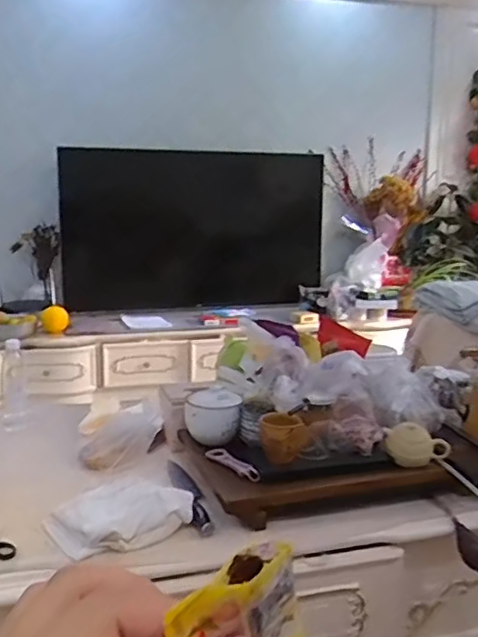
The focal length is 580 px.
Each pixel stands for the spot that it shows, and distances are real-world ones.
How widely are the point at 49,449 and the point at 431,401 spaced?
2.866 ft

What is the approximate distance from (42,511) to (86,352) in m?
1.867

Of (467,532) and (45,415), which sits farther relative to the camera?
(45,415)

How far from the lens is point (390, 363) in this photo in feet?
4.314

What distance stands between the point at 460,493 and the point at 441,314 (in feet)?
4.395

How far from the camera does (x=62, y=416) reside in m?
1.492

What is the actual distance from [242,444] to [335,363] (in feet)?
0.820

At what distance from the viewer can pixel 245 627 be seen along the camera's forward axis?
210 mm

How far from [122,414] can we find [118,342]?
168.2 cm

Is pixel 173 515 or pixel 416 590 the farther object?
pixel 416 590

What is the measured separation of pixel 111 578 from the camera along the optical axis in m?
0.223

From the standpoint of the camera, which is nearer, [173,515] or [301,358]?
[173,515]

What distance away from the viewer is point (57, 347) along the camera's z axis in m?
2.848

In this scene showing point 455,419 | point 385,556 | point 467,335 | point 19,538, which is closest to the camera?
point 19,538

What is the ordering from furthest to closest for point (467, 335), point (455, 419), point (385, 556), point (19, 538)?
point (467, 335) → point (455, 419) → point (385, 556) → point (19, 538)

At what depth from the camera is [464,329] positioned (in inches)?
90.07

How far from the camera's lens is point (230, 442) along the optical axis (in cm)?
121.2

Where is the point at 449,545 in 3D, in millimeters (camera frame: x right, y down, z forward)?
(395, 427, 1135)

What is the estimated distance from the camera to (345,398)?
122.2cm

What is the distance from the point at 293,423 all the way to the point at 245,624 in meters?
0.911

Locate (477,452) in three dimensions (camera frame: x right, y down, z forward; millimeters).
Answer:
(481, 271, 1217)

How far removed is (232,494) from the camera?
1029mm

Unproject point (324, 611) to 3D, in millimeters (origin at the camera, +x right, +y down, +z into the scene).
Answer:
(150, 516, 1054)
